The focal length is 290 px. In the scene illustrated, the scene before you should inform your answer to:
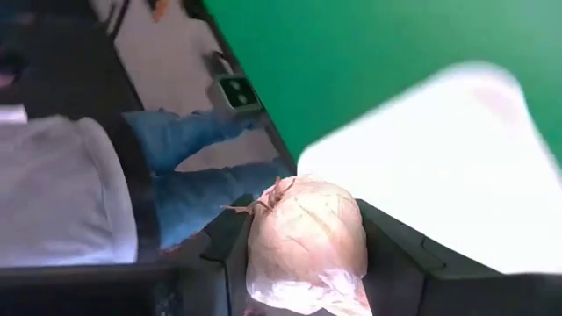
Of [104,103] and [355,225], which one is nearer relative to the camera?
[355,225]

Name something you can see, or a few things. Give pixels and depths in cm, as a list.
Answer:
- white garlic bulb [302,237]: 8.6 cm

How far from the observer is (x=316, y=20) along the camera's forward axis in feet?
0.870

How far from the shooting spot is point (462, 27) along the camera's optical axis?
201 mm

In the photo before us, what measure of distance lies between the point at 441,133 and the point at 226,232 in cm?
13.3

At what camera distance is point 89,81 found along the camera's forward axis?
1.988 m

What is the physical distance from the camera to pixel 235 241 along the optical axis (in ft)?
0.227

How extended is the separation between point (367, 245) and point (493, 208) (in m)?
0.113

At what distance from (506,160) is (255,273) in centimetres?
14.0

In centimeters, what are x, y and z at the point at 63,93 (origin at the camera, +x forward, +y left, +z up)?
(187.2, 144.9, 44.2)

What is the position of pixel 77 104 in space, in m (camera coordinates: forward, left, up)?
(1.903, 1.377, 0.378)

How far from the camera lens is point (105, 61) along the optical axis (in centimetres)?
210.7

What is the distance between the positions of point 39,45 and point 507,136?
2.542m

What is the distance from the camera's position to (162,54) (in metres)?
1.830

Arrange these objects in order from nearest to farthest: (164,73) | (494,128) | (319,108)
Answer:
(494,128) → (319,108) → (164,73)

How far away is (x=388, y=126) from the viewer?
16.6 centimetres

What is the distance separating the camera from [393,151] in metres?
0.169
